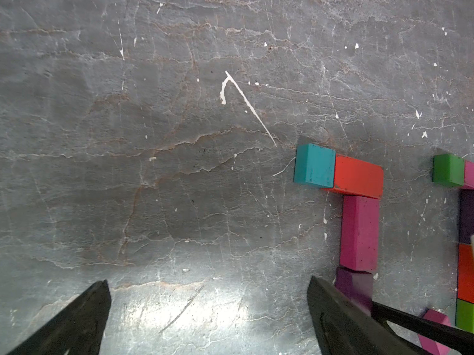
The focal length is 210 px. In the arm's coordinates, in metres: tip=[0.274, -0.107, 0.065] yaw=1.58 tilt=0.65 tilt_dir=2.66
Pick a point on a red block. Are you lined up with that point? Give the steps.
Red block: at (357, 175)
Spot straight below the gripper: (183, 261)
Gap right in the picture ≈ 0.152 m
Gap up in the picture ≈ 0.059 m
Picture right, in the arm's axes = (cos(yaw), sin(yaw)) = (cos(1.58), sin(1.58)) = (-0.009, 1.000)
Picture up, in the arm's axes = (-sin(yaw), cos(yaw)) = (-1.000, -0.009)
Move = gap right × picture right + gap up × picture up = 0.152 × (-0.009, 1.000) + 0.059 × (-1.000, -0.009) = (-0.060, 0.151) m
Goal = tip + move = (0.274, -0.107) + (-0.060, 0.151) = (0.214, 0.044) m
Distance to move = √((-0.060)² + 0.151²) = 0.162 m
Lined up (within 0.02 m)? 0.162 ≥ 0.02, so no
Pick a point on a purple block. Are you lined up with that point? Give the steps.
Purple block: at (353, 282)
Spot straight below the gripper: (183, 261)
Gap right in the picture ≈ 0.148 m
Gap up in the picture ≈ -0.027 m
Picture right, in the arm's axes = (cos(yaw), sin(yaw)) = (cos(1.58), sin(1.58)) = (-0.009, 1.000)
Picture up, in the arm's axes = (-sin(yaw), cos(yaw)) = (-1.000, -0.009)
Move = gap right × picture right + gap up × picture up = 0.148 × (-0.009, 1.000) + (-0.027) × (-1.000, -0.009) = (0.026, 0.148) m
Goal = tip + move = (0.274, -0.107) + (0.026, 0.148) = (0.300, 0.041) m
Distance to move = √(0.026² + 0.148²) = 0.150 m
Lined up (within 0.02 m)? 0.150 ≥ 0.02, so no
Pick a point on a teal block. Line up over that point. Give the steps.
Teal block: at (316, 158)
Spot straight below the gripper: (183, 261)
Gap right in the picture ≈ 0.106 m
Gap up in the picture ≈ 0.071 m
Picture right, in the arm's axes = (cos(yaw), sin(yaw)) = (cos(1.58), sin(1.58)) = (-0.009, 1.000)
Picture up, in the arm's axes = (-sin(yaw), cos(yaw)) = (-1.000, -0.009)
Move = gap right × picture right + gap up × picture up = 0.106 × (-0.009, 1.000) + 0.071 × (-1.000, -0.009) = (-0.072, 0.105) m
Goal = tip + move = (0.274, -0.107) + (-0.072, 0.105) = (0.202, -0.002) m
Distance to move = √((-0.072)² + 0.105²) = 0.127 m
Lined up before moving (within 0.02 m)? 0.127 ≥ 0.02, so no
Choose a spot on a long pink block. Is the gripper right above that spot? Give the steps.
Long pink block: at (359, 240)
Spot straight below the gripper: (183, 261)
Gap right in the picture ≈ 0.153 m
Gap up in the picture ≈ 0.007 m
Picture right, in the arm's axes = (cos(yaw), sin(yaw)) = (cos(1.58), sin(1.58)) = (-0.009, 1.000)
Picture up, in the arm's axes = (-sin(yaw), cos(yaw)) = (-1.000, -0.009)
Move = gap right × picture right + gap up × picture up = 0.153 × (-0.009, 1.000) + 0.007 × (-1.000, -0.009) = (-0.008, 0.153) m
Goal = tip + move = (0.274, -0.107) + (-0.008, 0.153) = (0.266, 0.046) m
Distance to move = √((-0.008)² + 0.153²) = 0.153 m
Lined up (within 0.02 m)? 0.153 ≥ 0.02, so no
